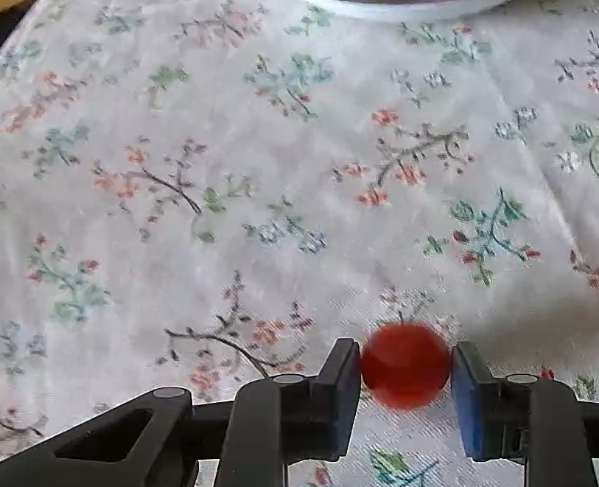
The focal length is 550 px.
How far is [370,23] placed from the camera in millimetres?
282

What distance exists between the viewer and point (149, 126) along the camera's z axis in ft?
0.89

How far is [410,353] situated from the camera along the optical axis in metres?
0.14

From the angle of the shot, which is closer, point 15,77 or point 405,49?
point 405,49

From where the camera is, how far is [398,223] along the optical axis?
0.21 m

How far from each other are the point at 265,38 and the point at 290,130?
7.8 centimetres

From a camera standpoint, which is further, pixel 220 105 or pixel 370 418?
pixel 220 105

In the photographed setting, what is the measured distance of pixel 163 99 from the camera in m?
0.28

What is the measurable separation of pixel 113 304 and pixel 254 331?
0.06 m

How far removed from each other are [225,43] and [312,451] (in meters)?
0.25

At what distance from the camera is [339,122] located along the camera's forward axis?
0.25m

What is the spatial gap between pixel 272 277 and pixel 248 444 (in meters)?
0.13

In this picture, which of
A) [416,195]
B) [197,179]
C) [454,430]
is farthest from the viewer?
[197,179]

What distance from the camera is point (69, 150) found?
0.27 m

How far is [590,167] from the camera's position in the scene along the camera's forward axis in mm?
204

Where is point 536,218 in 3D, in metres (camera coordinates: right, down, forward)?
(0.091, -0.010, 0.198)

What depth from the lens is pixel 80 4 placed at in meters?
0.37

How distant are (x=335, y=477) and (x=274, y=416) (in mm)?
86

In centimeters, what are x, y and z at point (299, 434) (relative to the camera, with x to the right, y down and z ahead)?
(-0.1, 3.7, 10.5)

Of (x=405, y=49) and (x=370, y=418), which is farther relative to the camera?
(x=405, y=49)

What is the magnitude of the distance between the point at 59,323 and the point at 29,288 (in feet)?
0.09

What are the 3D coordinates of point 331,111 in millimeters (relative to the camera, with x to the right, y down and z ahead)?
(14, -61, 252)

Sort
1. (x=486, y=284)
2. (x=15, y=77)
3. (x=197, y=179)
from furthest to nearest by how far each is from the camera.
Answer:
(x=15, y=77) → (x=197, y=179) → (x=486, y=284)
